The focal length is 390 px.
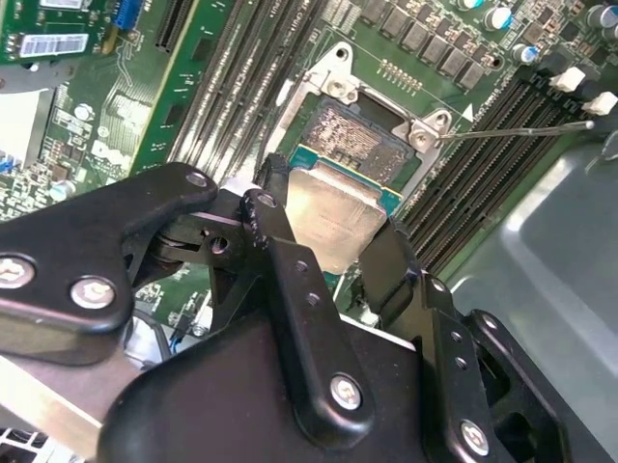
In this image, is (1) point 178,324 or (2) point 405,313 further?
(1) point 178,324

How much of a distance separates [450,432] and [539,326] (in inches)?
4.68

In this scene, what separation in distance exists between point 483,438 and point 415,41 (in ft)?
0.488

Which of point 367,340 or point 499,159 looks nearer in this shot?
point 367,340

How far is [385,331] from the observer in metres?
0.117

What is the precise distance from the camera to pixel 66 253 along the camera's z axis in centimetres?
6.3

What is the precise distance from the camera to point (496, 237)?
0.206 metres

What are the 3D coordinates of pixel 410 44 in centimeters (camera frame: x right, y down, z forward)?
(4.4, -7.8, 16.0)

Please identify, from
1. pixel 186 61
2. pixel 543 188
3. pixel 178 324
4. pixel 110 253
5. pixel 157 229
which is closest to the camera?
pixel 110 253

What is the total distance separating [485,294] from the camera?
195 mm

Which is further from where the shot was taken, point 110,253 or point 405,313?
point 405,313

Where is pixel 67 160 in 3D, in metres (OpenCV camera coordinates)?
(-0.122, -0.035, 0.193)

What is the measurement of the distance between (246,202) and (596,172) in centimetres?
16.3

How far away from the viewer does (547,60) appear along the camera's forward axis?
0.156 meters

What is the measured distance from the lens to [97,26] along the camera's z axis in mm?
143

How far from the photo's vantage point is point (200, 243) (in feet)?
0.337

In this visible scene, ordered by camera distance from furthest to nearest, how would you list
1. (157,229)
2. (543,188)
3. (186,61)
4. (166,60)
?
(543,188) > (166,60) > (186,61) > (157,229)

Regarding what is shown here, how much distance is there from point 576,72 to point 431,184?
74 millimetres

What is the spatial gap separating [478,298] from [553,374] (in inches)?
2.28

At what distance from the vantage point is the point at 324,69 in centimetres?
17.0

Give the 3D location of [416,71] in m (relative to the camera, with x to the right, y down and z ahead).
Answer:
(0.049, -0.071, 0.171)

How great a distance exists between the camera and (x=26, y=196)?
202 millimetres

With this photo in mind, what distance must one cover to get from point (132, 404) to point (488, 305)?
7.06 inches
